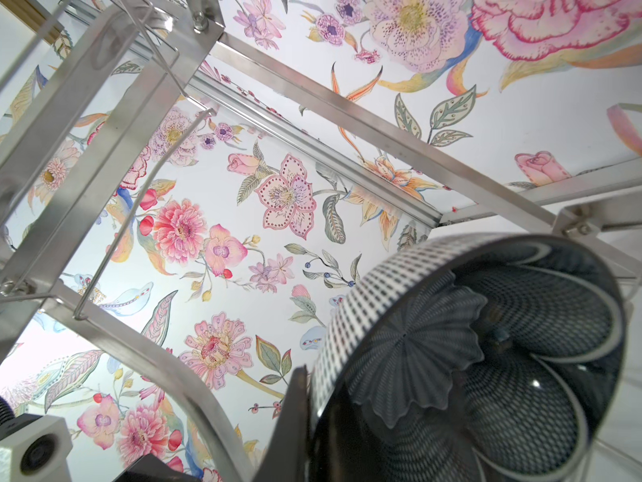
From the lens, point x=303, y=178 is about 613 millimetres away.
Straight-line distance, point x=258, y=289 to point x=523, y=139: 514 millimetres.
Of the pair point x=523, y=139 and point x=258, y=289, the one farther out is point x=258, y=289.
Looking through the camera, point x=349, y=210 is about 618 millimetres away.
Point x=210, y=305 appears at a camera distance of 586 millimetres.
